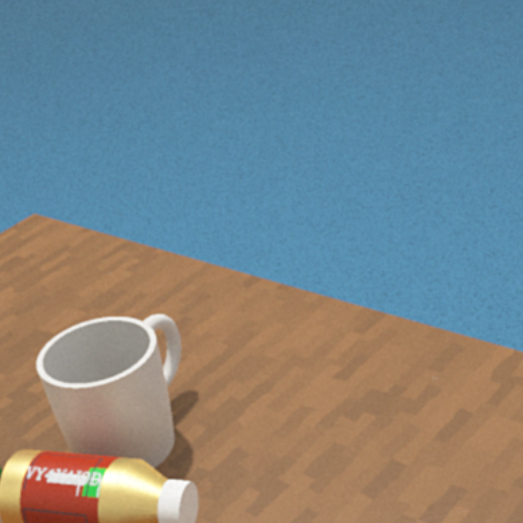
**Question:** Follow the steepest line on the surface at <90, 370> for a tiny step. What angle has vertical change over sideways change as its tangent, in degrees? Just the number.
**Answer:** 87

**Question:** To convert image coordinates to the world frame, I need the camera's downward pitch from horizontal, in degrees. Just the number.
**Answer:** 29

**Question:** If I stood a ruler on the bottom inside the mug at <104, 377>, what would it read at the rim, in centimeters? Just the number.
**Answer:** 8

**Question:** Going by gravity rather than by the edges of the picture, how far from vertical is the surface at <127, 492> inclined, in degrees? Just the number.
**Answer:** 48

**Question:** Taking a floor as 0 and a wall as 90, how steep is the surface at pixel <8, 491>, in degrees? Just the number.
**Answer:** 46

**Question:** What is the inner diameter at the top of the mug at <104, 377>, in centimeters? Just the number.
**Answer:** 7

